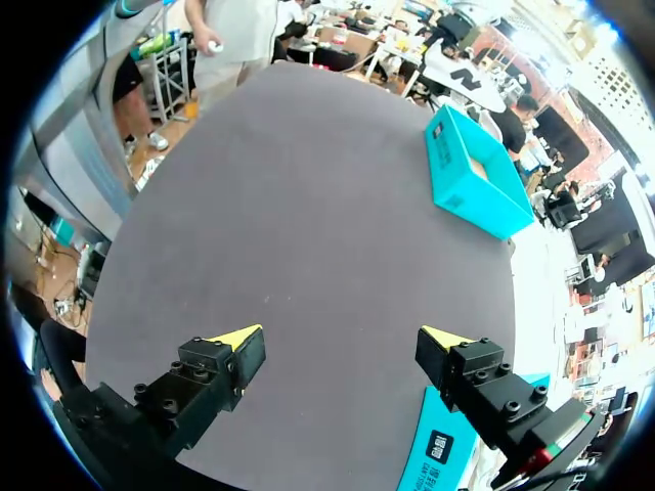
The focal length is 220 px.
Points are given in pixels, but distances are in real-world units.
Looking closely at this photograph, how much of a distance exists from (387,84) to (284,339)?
2678mm

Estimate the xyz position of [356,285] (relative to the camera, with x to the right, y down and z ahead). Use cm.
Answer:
(2.4, 5.7, 35.4)

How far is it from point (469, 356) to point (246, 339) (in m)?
0.097

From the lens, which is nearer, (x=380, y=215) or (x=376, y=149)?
(x=380, y=215)

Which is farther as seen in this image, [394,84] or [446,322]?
[394,84]

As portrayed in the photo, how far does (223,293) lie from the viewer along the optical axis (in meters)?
0.285

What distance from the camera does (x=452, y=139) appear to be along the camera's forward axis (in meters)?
0.451

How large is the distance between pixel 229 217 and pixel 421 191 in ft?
1.408

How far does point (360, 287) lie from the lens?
0.354 m

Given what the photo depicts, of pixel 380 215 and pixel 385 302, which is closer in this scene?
pixel 385 302

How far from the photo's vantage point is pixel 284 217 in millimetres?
361

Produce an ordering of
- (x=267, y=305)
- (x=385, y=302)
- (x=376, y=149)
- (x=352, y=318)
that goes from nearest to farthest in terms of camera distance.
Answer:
(x=267, y=305), (x=352, y=318), (x=385, y=302), (x=376, y=149)

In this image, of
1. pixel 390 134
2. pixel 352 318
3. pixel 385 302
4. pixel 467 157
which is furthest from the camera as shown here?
pixel 390 134

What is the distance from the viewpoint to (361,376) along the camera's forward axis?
29.7cm

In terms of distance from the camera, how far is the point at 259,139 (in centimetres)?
41.5

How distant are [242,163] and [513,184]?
780mm

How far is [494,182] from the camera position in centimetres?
60.9

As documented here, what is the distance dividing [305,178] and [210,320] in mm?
310

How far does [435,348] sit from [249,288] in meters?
0.281

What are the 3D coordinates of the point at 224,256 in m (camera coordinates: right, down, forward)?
(-0.186, 0.007, 0.306)

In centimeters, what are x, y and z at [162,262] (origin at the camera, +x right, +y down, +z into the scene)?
(-29.7, 1.8, 26.5)

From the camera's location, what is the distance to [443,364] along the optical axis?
3.02 inches

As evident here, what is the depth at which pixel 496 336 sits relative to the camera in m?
0.405
